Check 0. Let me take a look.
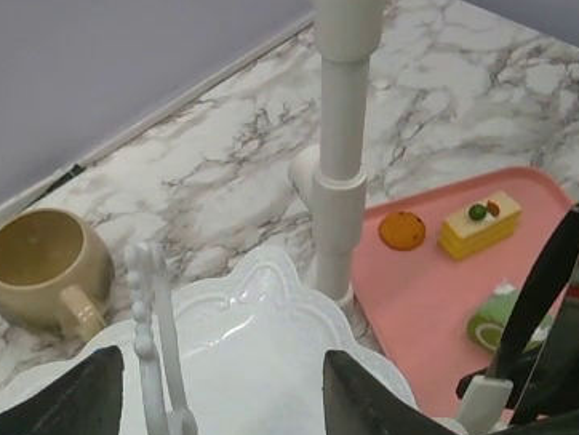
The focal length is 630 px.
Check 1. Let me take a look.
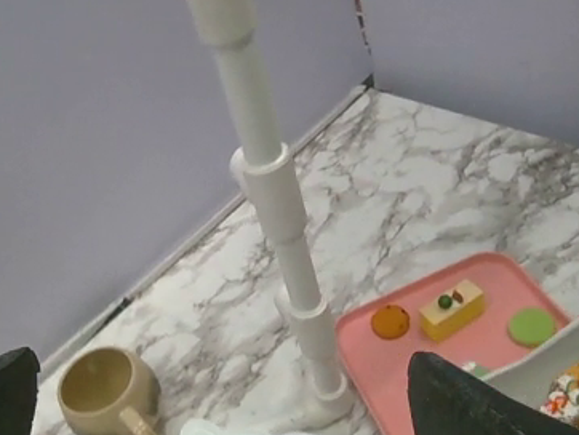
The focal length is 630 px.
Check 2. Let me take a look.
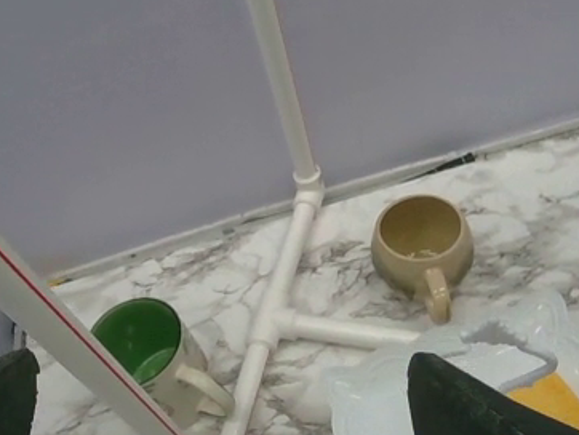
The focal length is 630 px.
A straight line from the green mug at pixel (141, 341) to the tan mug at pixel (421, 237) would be 315 mm long.
